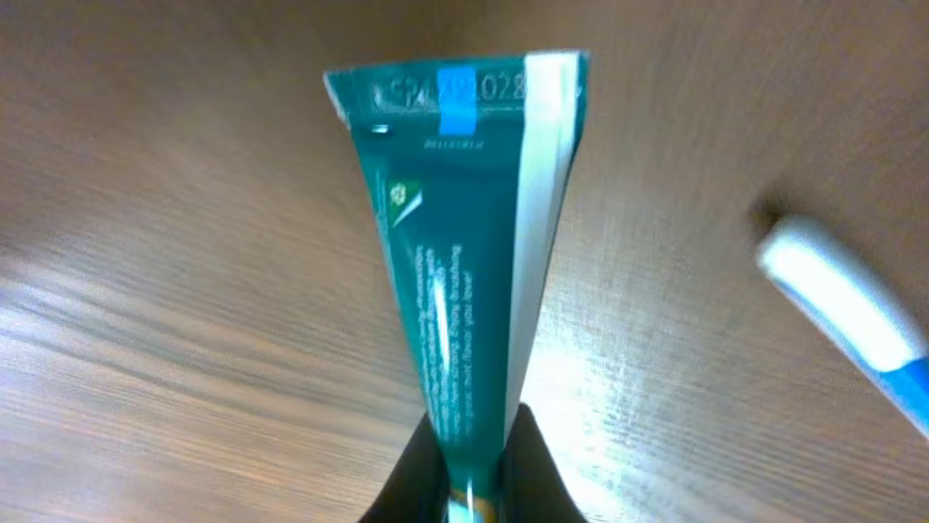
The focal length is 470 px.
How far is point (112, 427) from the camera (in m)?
0.155
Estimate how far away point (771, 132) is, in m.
0.115
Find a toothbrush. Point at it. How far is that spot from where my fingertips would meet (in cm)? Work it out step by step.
Where the fingertips would meet: at (459, 432), depth ≈ 9.5 cm
Toothbrush: at (807, 263), depth ≈ 12.2 cm
Ahead = object depth - fingertip depth = 12.2 - 9.5 = 2.7 cm
Right of the fingertips ≈ 9.1 cm
Down from the fingertips ≈ -3.4 cm
Straight-line distance = √(ahead² + right² + down²) = √(2.7² + 9.1² + (-3.4)²) = 10.1 cm
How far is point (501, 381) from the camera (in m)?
0.067
